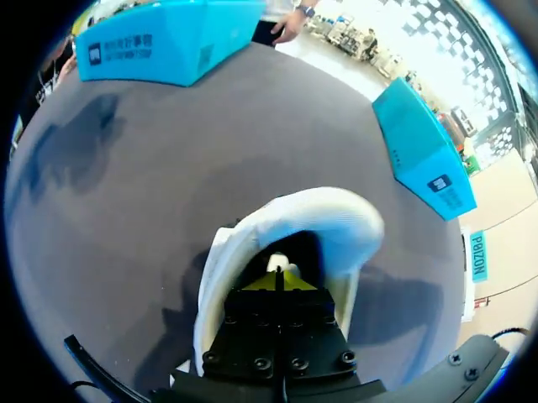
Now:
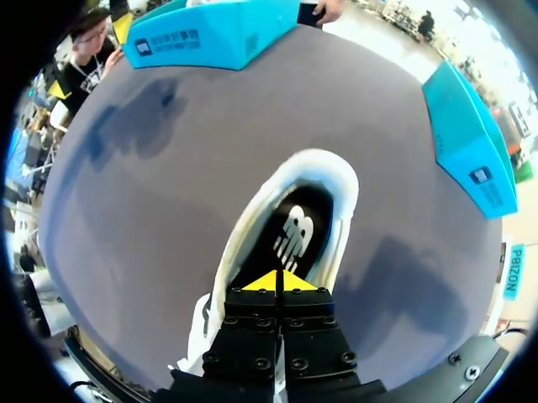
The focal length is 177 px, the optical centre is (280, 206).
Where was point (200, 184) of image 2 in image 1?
[143, 228]
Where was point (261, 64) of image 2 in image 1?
[212, 81]
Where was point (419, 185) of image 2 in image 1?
[382, 202]
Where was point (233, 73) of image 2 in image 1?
[182, 90]
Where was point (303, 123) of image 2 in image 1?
[260, 147]
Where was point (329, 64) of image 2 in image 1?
[283, 83]
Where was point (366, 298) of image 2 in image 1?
[354, 325]
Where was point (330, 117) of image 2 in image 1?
[289, 140]
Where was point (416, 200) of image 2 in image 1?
[382, 217]
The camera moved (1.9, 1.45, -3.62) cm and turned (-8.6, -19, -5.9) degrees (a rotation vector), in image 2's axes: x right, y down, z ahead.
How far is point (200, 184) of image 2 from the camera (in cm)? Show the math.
In image 1: (143, 228)
Lens distortion: too large to triangulate
Estimated depth ~ 19.5 cm
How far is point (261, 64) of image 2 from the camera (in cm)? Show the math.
In image 1: (212, 81)
Lens distortion: too large to triangulate
Estimated depth ~ 24.4 cm
